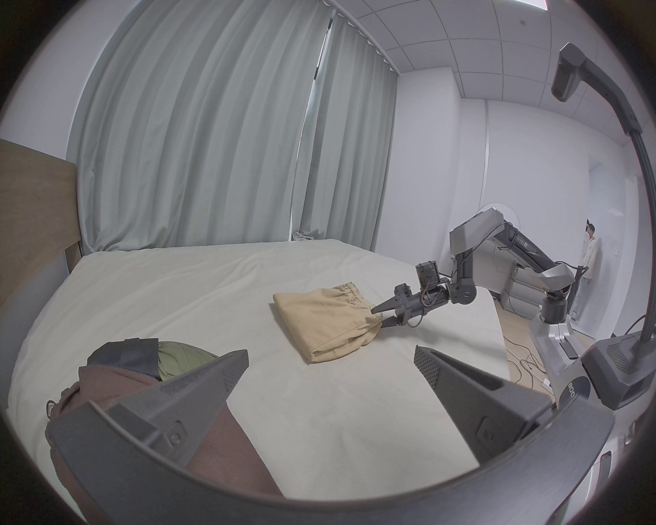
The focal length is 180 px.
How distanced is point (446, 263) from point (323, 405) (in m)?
2.71

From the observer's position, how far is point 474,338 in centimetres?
43.6

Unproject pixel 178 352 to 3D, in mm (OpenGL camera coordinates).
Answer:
(-253, -152, -224)

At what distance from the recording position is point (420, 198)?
1927 millimetres

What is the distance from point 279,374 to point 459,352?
1.487 ft

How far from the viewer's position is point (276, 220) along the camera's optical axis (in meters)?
1.34

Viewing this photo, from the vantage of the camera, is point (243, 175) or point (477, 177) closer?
point (243, 175)

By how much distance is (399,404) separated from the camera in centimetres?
24.7

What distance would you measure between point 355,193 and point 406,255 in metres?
1.01

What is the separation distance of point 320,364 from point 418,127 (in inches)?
104.16

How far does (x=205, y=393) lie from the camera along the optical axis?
5.2 cm

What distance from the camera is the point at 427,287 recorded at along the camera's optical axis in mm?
413

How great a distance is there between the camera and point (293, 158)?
122.5cm

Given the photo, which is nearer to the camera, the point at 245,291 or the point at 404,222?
the point at 245,291

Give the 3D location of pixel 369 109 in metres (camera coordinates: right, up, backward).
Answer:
(0.458, 1.682, -1.546)

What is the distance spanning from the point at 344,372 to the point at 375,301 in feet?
1.10

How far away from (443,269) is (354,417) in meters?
2.72

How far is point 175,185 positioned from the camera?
29.89 inches

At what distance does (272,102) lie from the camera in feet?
3.07

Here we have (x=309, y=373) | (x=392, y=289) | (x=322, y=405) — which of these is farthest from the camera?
(x=392, y=289)

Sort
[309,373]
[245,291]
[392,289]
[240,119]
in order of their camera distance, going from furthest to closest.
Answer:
[240,119]
[392,289]
[245,291]
[309,373]

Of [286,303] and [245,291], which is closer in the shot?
[286,303]

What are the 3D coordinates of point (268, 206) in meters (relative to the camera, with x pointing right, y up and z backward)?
(-0.443, 0.414, -1.245)
